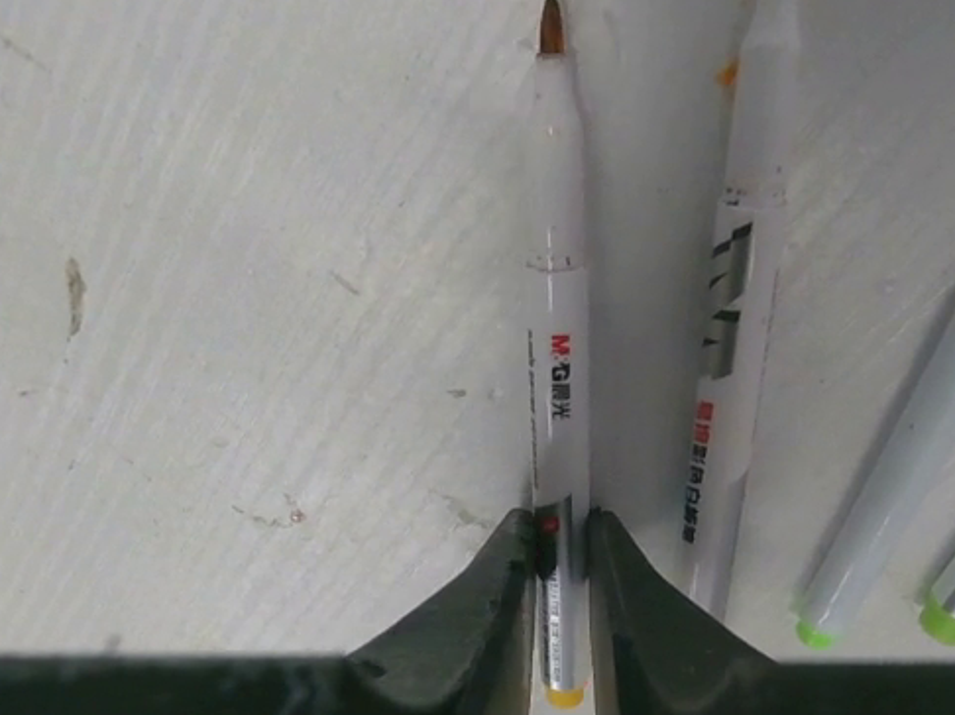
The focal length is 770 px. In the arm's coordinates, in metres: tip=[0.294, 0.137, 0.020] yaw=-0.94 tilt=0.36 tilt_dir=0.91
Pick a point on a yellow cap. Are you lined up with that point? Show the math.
Yellow cap: at (564, 700)
Going straight down, the gripper lands at: (563, 526)
Offset right in the image ≈ 0.002 m
Offset up in the image ≈ -0.038 m
Image right, in the arm's axes = (cos(yaw), sin(yaw)) = (cos(-0.94), sin(-0.94)) = (0.590, -0.808)
Image up, in the arm's axes = (-sin(yaw), cos(yaw)) = (0.808, 0.590)
Move = offset right * image right + offset up * image up = 0.002 * (0.590, -0.808) + (-0.038) * (0.808, 0.590) = (-0.030, -0.024) m
Target = tip + move = (0.294, 0.137) + (-0.030, -0.024) = (0.264, 0.113) m
Length of the move = sqrt((-0.030)^2 + (-0.024)^2) = 0.038 m
Lined up (within 0.02 m)? 0.038 >= 0.02, so no
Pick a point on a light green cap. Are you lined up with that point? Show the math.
Light green cap: at (942, 625)
Going straight down, the gripper lands at: (563, 526)
Offset right in the image ≈ 0.074 m
Offset up in the image ≈ -0.013 m
Image right, in the arm's axes = (cos(yaw), sin(yaw)) = (cos(-0.94), sin(-0.94)) = (0.590, -0.808)
Image up, in the arm's axes = (-sin(yaw), cos(yaw)) = (0.808, 0.590)
Move = offset right * image right + offset up * image up = 0.074 * (0.590, -0.808) + (-0.013) * (0.808, 0.590) = (0.033, -0.067) m
Target = tip + move = (0.294, 0.137) + (0.033, -0.067) = (0.327, 0.070) m
Length of the move = sqrt(0.033^2 + (-0.067)^2) = 0.075 m
Lined up (within 0.02 m)? 0.075 >= 0.02, so no
